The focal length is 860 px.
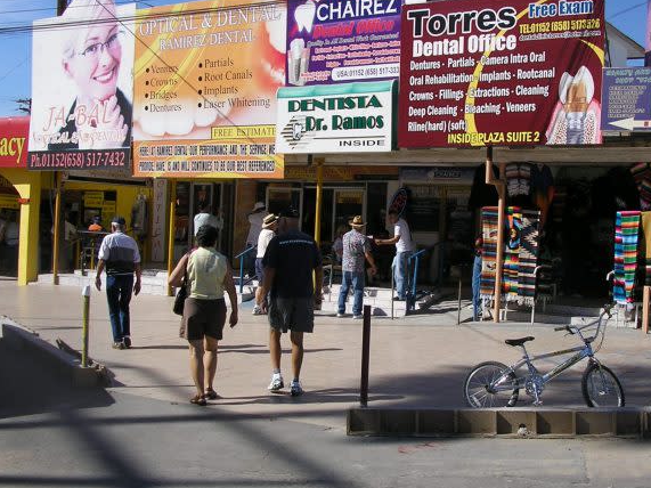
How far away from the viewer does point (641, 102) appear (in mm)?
12045

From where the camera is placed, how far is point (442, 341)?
12.4 meters

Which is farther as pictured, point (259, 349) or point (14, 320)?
point (14, 320)

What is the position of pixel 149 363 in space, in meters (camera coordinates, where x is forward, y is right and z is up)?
(10.77, -2.18, -1.48)

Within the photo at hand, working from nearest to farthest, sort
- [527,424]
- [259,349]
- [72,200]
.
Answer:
[527,424] < [259,349] < [72,200]

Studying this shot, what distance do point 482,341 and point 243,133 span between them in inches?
255

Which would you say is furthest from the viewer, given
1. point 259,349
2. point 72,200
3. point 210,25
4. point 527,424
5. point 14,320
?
point 72,200

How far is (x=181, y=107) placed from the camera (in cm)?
1729

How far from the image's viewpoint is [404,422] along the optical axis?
7483 millimetres

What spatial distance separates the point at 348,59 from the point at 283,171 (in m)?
2.32

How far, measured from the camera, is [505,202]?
13.9m

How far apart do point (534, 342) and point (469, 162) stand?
4248mm

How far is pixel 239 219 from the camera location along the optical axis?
69.9 feet

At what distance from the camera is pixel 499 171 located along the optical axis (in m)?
14.0

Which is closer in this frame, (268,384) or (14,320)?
(268,384)

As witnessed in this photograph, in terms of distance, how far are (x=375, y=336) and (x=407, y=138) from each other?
3.45 metres

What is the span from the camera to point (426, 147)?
46.0ft

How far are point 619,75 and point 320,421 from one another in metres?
7.19

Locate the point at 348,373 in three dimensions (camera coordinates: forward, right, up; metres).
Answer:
(10.20, 0.27, -1.53)

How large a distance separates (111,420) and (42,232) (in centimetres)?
1641

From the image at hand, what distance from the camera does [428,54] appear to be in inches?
548

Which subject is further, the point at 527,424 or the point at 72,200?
the point at 72,200

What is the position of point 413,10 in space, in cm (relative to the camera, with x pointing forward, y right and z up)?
(1410, 145, 385)
